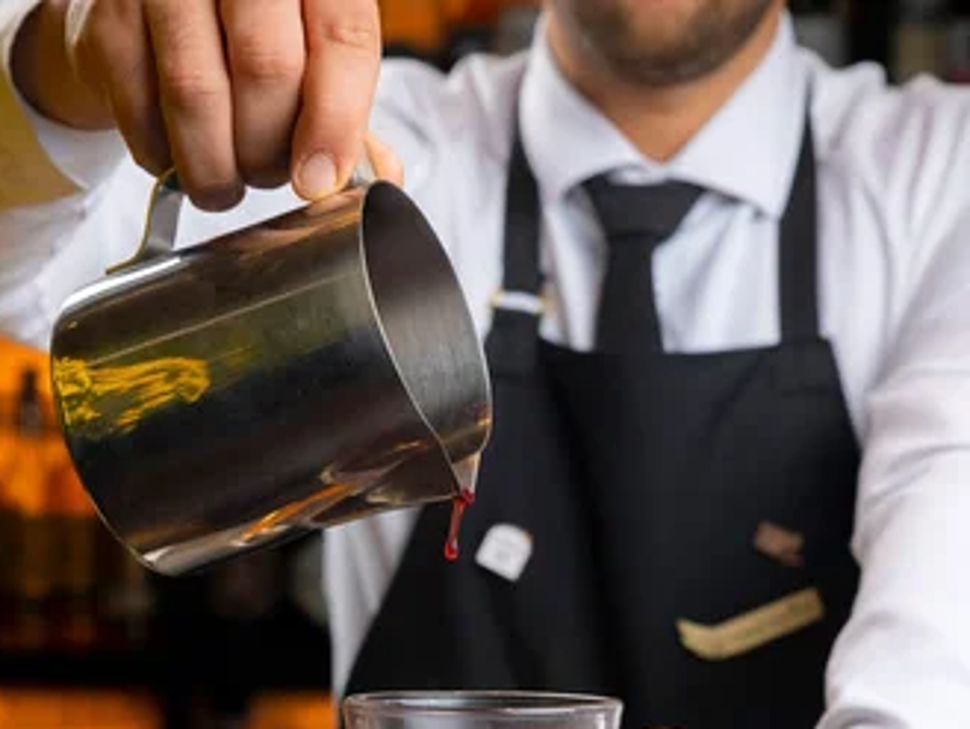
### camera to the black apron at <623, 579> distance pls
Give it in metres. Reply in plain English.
Somewhere near 1.42 meters.

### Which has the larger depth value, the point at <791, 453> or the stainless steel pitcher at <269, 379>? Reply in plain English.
The point at <791, 453>, by depth.

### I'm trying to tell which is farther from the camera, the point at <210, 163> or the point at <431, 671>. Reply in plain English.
The point at <431, 671>, I'd say.

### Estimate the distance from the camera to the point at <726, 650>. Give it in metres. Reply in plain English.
1.40 meters.

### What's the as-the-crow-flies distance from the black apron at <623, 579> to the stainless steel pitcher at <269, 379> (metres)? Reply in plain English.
It's about 0.51 meters.

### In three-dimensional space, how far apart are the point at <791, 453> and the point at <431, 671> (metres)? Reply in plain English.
Best guess: 0.19 meters.

